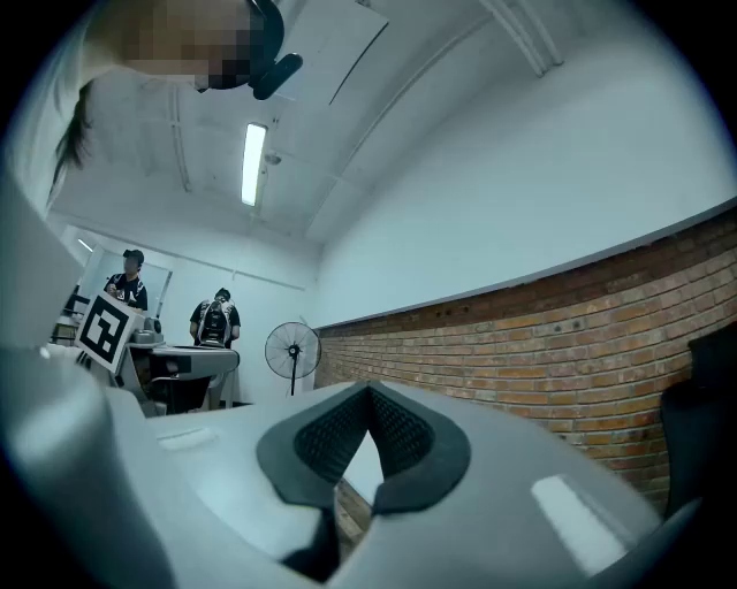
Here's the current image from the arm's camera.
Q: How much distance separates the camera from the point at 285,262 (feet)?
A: Estimated at 10 ft.
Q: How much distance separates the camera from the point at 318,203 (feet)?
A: Estimated at 9 ft.
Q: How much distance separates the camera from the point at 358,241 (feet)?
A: Estimated at 7 ft.
